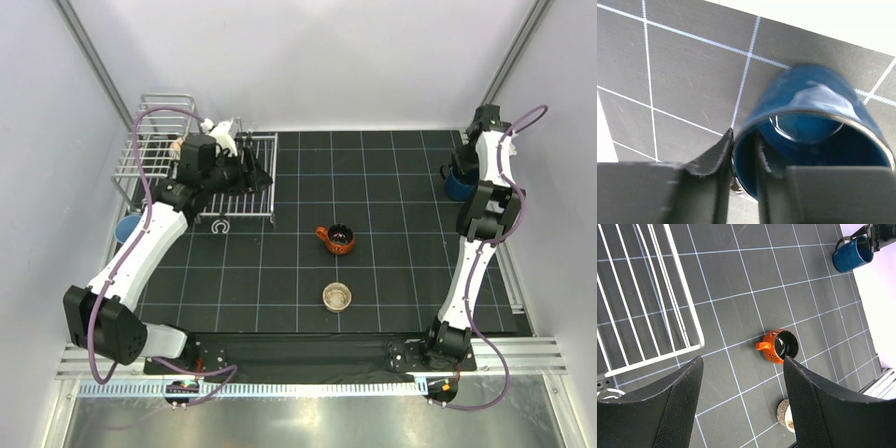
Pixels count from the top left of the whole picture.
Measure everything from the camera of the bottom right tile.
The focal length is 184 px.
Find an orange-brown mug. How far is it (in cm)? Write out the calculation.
Pixel: (779, 347)
Endpoints: (767, 359), (792, 333)
Apparent span = sqrt((792 - 767)^2 + (359 - 333)^2) = 36 px
True span: about 8.4 cm
Depth = focal length * true span / apparent span = 184 * 8.4 / 36 = 42.9 cm
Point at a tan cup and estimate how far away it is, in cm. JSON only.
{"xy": [784, 415], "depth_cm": 41.9}
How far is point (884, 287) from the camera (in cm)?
64.4
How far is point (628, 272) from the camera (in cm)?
33.3
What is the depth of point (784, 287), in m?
0.51
